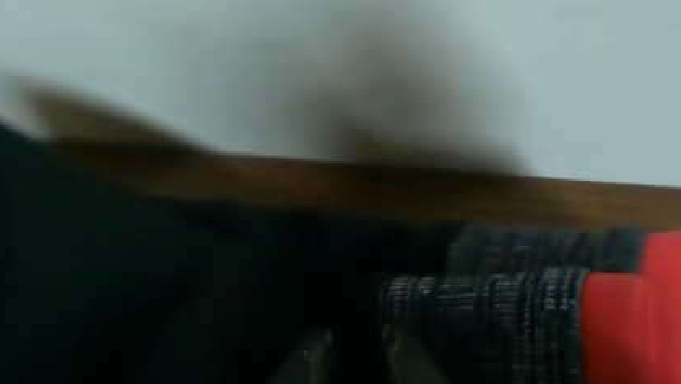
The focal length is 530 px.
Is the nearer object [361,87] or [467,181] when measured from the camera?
[361,87]

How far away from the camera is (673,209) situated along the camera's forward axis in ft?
0.670

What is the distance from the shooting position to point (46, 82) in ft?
0.642

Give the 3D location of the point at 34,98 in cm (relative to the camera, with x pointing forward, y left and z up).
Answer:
(20.4, 11.7, 3.6)

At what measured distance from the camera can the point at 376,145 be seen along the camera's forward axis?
20.7cm

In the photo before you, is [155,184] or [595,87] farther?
[155,184]

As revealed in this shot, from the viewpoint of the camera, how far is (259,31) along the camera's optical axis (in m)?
0.162

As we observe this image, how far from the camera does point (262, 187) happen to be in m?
0.220

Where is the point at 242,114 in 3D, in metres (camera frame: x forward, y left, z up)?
(0.199, 0.037, 0.029)

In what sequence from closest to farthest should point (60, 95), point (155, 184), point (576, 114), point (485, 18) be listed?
point (485, 18) → point (576, 114) → point (60, 95) → point (155, 184)

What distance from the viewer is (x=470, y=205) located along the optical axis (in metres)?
0.209

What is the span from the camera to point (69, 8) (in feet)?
0.537

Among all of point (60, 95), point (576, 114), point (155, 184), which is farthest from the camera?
point (155, 184)

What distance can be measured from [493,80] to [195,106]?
10.8cm

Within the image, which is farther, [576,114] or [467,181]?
[467,181]

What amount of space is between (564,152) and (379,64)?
0.081 metres

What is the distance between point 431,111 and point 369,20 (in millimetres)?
46

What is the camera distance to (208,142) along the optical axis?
218 mm

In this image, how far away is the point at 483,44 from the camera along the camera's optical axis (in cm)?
15.5

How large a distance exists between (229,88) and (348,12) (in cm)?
5.7

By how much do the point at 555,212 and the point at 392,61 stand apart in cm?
9.4

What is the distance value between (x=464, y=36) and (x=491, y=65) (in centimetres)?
1.5

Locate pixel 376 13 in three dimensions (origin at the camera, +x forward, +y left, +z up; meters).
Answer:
(0.151, -0.010, 0.052)
